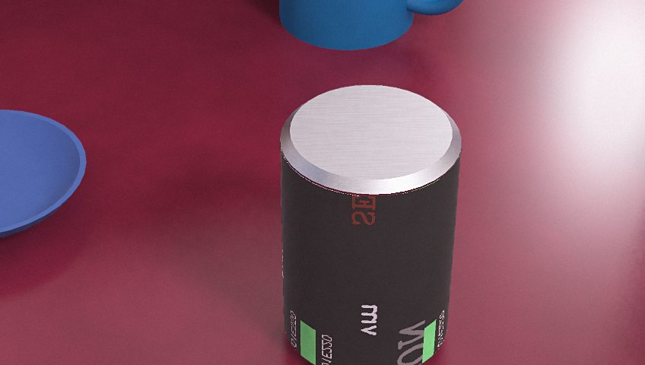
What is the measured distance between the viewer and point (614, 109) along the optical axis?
0.76 meters

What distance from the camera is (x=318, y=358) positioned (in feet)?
1.95

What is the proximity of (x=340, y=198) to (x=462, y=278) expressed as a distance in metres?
0.14

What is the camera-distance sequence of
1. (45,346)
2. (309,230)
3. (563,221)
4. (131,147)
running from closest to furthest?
1. (309,230)
2. (45,346)
3. (563,221)
4. (131,147)

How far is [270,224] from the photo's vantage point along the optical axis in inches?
26.84

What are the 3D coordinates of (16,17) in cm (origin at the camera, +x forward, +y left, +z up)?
(83.9, 18.7, 10.1)

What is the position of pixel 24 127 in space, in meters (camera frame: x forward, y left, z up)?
(0.720, 0.156, 0.029)

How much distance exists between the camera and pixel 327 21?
0.80 metres

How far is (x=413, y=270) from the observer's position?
1.836 ft

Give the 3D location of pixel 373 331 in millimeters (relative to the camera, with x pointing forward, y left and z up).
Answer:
(575, -21, -62)

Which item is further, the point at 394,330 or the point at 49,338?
the point at 49,338

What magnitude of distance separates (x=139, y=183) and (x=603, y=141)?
0.25m

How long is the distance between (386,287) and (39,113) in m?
0.28

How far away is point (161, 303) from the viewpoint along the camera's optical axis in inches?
25.06

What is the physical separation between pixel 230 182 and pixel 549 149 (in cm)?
17.1

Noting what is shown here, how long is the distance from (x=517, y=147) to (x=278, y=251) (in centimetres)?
15.2

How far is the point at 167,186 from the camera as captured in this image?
70.6 cm

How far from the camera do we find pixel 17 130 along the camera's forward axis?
72.1cm

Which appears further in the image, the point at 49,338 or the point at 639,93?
the point at 639,93

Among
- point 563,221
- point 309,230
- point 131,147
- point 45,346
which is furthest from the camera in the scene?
point 131,147

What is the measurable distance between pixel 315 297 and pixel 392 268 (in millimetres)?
39

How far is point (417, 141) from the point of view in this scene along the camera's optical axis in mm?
550
